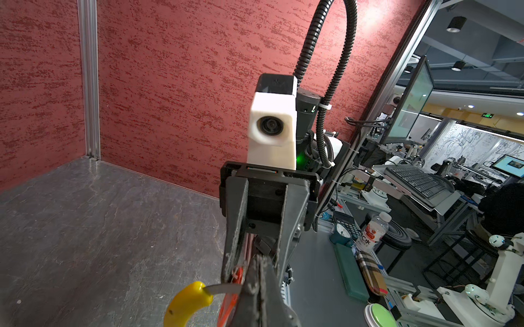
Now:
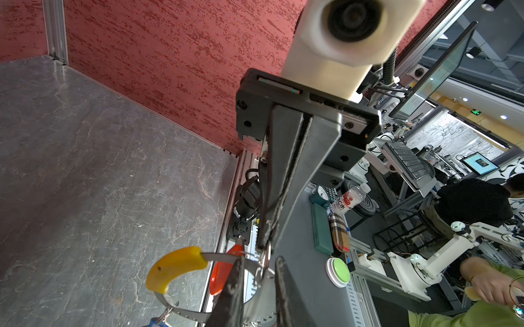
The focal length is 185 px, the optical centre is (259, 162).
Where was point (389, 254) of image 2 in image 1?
[439, 290]
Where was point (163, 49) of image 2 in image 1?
[175, 130]
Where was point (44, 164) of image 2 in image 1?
[78, 249]
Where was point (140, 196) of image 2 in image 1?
[160, 266]
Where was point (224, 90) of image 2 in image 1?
[229, 151]
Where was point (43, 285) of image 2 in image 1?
out of view
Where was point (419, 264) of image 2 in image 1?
[478, 297]
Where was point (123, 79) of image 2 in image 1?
[143, 161]
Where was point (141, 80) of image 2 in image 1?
[158, 159]
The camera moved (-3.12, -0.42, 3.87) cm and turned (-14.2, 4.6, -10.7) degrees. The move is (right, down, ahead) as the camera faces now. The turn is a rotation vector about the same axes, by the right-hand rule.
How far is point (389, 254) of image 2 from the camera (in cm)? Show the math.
Same point in image 1: (439, 290)
Lens distortion: small, but non-square pixels can throw off triangulation
Depth ≈ 85.1 cm
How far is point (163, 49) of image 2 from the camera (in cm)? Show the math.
Same point in image 1: (175, 130)
Lens distortion: small, but non-square pixels can throw off triangulation
Depth ≈ 62.8 cm
